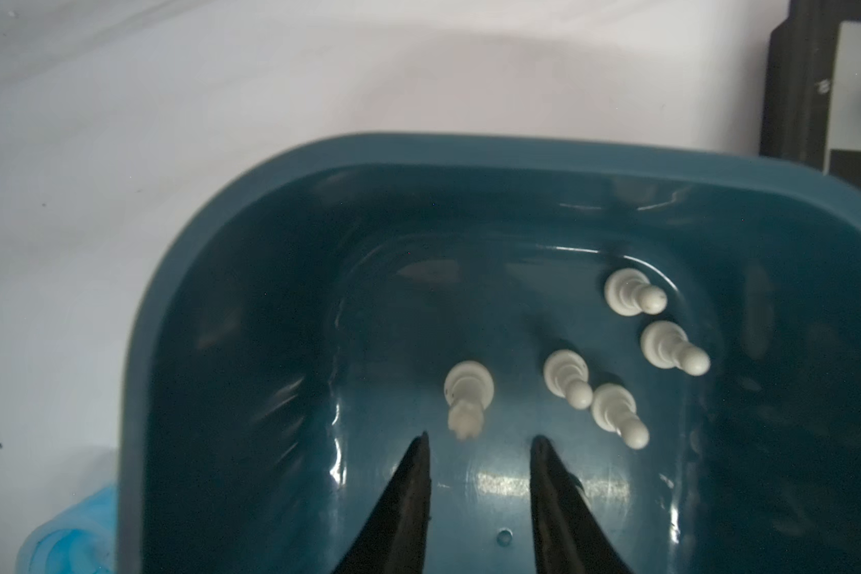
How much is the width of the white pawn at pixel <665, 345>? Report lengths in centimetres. approx. 2.2 cm
